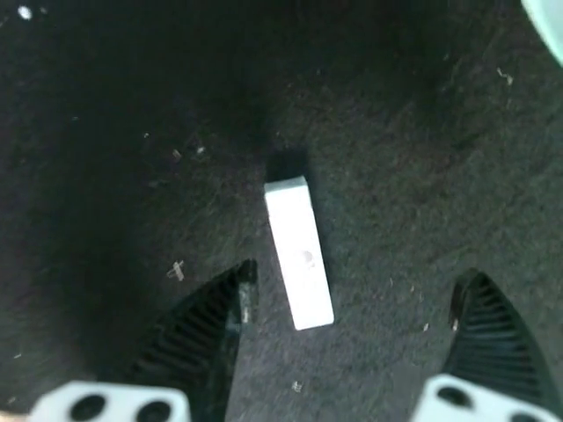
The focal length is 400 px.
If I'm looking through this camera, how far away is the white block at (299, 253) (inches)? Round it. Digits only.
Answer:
7
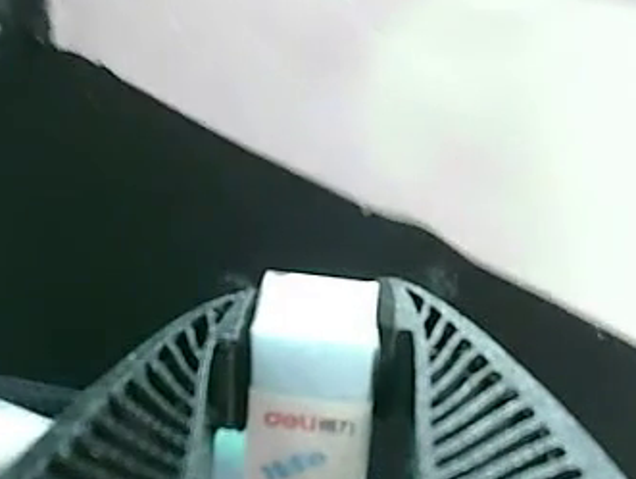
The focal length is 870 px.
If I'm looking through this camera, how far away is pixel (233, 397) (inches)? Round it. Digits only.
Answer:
5
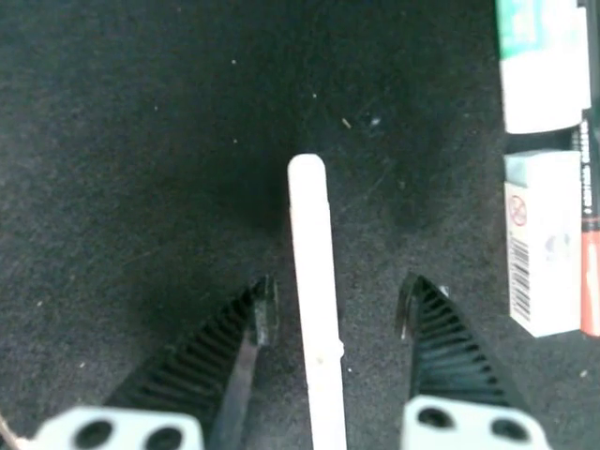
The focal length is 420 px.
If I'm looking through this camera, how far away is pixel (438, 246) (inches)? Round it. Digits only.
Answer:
6
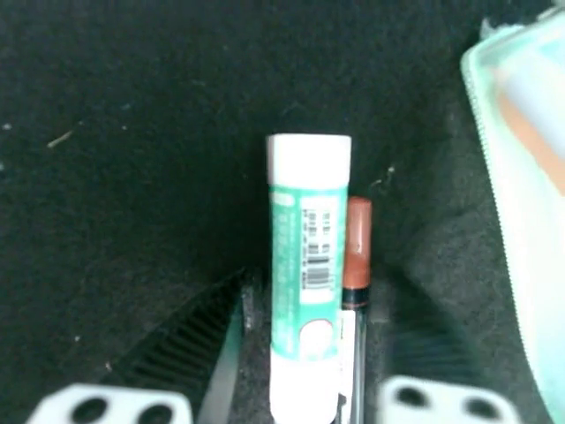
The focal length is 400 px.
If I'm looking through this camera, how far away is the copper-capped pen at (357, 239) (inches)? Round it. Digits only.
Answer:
5
